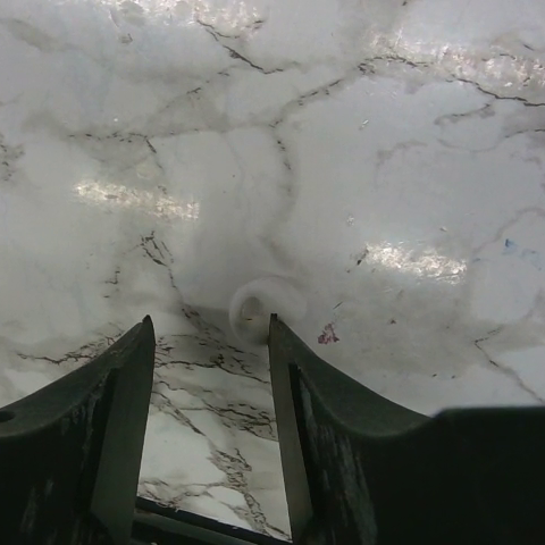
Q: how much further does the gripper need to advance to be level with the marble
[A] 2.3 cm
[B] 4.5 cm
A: B
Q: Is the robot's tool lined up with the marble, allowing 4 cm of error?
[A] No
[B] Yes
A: A
